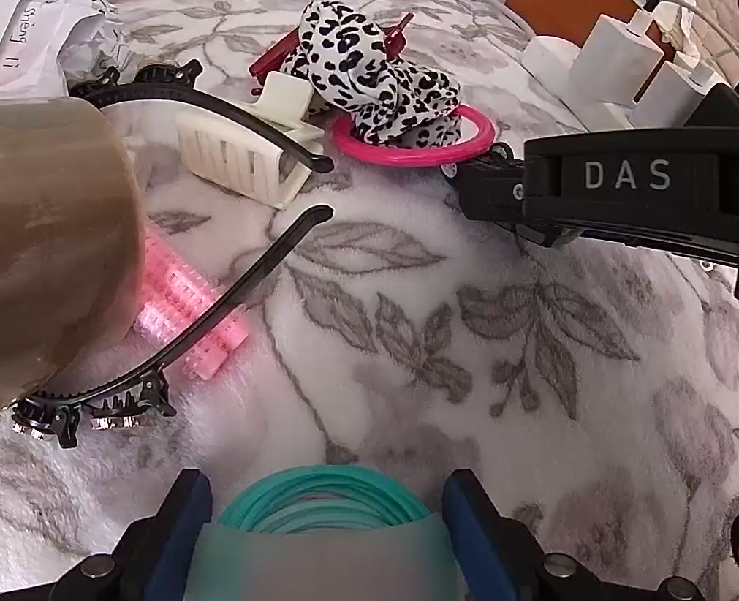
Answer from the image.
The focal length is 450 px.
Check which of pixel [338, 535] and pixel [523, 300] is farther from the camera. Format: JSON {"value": "pixel [523, 300]"}
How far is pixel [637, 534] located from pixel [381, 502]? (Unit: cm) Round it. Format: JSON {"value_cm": 10}
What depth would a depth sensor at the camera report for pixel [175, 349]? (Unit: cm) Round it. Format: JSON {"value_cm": 11}
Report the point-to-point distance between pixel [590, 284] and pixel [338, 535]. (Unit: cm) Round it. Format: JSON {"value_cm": 14}
